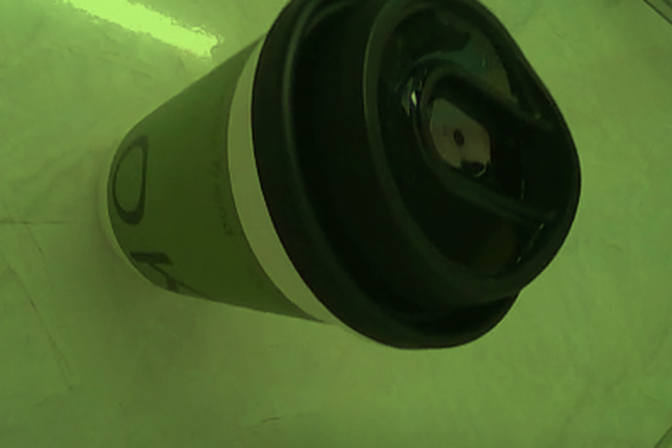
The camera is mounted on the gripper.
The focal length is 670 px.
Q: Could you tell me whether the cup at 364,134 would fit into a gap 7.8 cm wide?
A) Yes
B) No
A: B
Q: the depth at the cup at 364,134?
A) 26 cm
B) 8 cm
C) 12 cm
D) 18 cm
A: C
